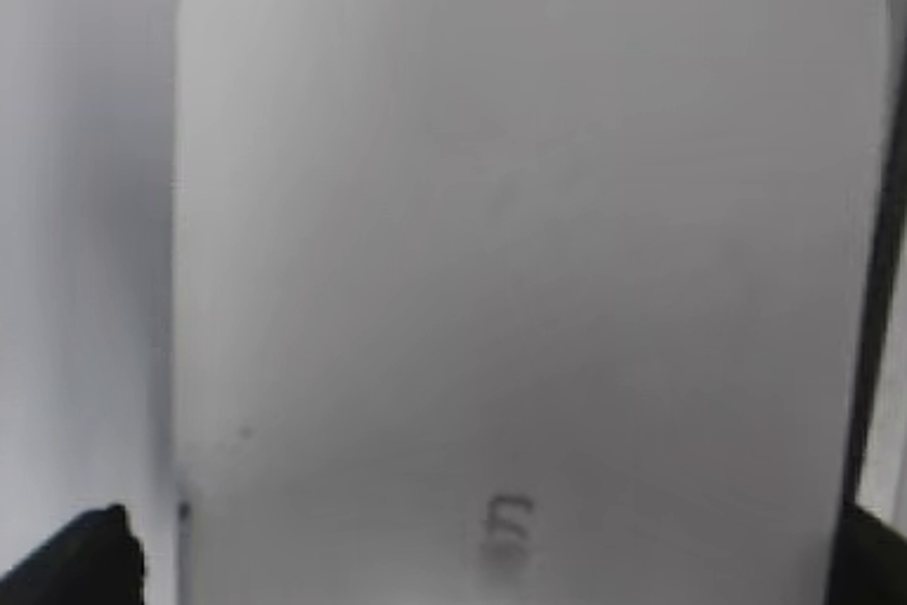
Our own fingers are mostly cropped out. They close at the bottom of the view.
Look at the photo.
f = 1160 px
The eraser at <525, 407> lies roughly 24 mm from the fingertips.
